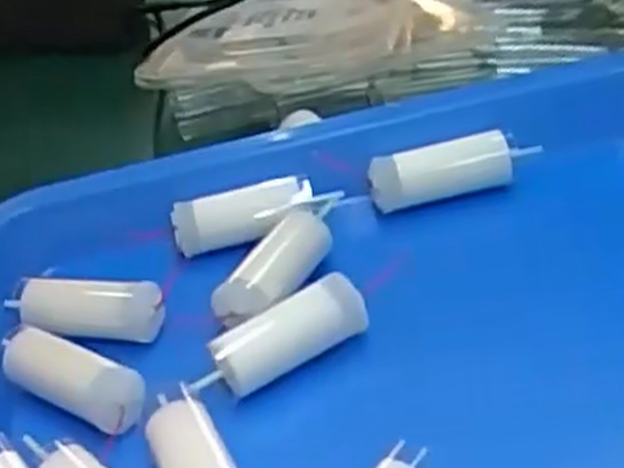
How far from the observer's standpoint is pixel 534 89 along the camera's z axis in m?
0.39

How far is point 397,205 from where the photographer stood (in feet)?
1.24

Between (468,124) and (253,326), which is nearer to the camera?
(253,326)

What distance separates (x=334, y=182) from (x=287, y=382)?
9.2 centimetres

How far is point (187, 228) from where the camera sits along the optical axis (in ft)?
1.21

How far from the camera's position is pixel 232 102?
45.9cm

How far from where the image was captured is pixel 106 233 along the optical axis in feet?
1.22

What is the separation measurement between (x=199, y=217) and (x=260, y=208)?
0.076 feet

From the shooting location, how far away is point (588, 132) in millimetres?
386

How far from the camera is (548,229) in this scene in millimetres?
383

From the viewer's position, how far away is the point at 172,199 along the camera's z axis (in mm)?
376

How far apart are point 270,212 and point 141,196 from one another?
0.166 ft

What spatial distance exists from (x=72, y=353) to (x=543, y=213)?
0.18 m

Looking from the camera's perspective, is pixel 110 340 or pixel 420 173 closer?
pixel 110 340

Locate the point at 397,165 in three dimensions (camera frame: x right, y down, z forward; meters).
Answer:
(0.030, -0.025, 0.374)

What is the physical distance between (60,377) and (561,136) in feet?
0.67

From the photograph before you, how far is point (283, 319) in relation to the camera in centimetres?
31.8

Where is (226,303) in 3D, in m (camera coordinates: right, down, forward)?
(-0.028, 0.023, 0.330)

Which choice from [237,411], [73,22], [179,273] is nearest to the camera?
[237,411]

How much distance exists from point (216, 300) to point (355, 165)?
0.270 ft

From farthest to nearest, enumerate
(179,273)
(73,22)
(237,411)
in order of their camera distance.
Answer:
(73,22)
(179,273)
(237,411)

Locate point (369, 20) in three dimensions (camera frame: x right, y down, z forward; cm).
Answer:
(2.7, -10.4, 49.3)
